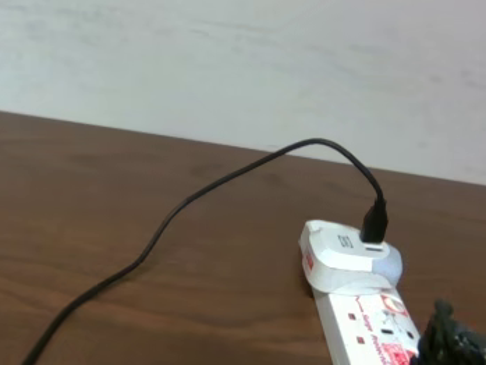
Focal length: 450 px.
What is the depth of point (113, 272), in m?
0.368
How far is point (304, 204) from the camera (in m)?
0.500
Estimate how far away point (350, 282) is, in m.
0.331
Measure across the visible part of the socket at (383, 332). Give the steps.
True span ≈ 6.4 cm
Edges: (328, 346), (416, 325)
Apparent span = sqrt((416 - 328)^2 + (346 - 325)^2) = 90 px
